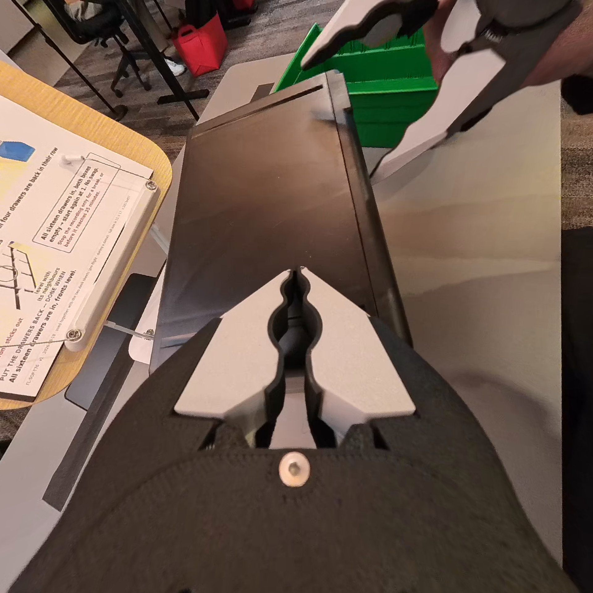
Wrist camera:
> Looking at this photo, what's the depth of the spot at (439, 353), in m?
0.307
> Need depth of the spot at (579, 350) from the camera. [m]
0.275
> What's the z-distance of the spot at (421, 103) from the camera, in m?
0.358
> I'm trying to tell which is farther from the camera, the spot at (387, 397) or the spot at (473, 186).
spot at (473, 186)
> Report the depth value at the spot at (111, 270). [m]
0.269
